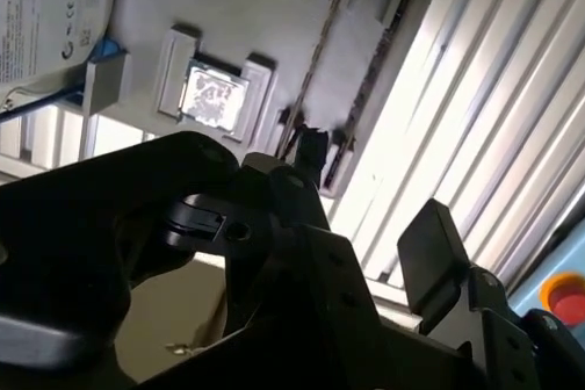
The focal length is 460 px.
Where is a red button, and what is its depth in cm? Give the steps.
Location: (571, 302)
Opposite edges: (560, 286), (582, 322)
Span in pixels = √((582 − 560)² + (322 − 286)²) = 42 px
Physical span ≈ 3.0 cm
Depth = focal length × physical span / span in pixels = 460 × 3.0 / 42 = 32.9 cm
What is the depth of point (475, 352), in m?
0.090
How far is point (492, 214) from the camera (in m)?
0.343
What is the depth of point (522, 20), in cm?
27.8
